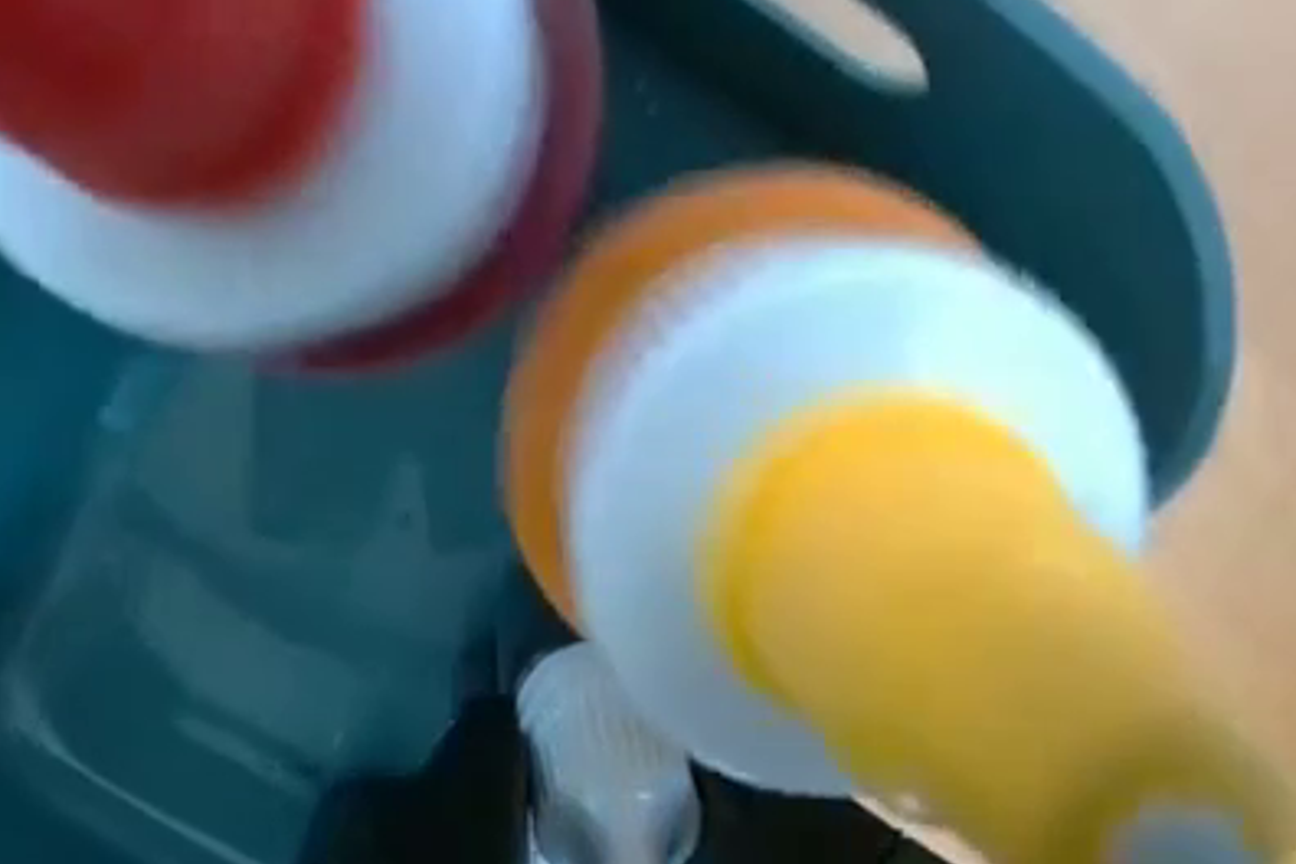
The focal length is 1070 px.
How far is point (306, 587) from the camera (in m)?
0.155
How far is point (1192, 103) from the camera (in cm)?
12.9
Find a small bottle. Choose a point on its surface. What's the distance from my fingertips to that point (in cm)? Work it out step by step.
Where the fingertips would meet: pixel (610, 751), depth ~ 10.9 cm
Small bottle: pixel (826, 489), depth ~ 4.2 cm
Ahead = object depth - fingertip depth = 4.2 - 10.9 = -6.7 cm
Right of the fingertips ~ 0.2 cm
Down from the fingertips ~ -2.2 cm
Total distance = sqrt(ahead**2 + right**2 + down**2) = sqrt((-6.7)**2 + 0.2**2 + (-2.2)**2) = 7.1 cm
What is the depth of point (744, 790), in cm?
8.2
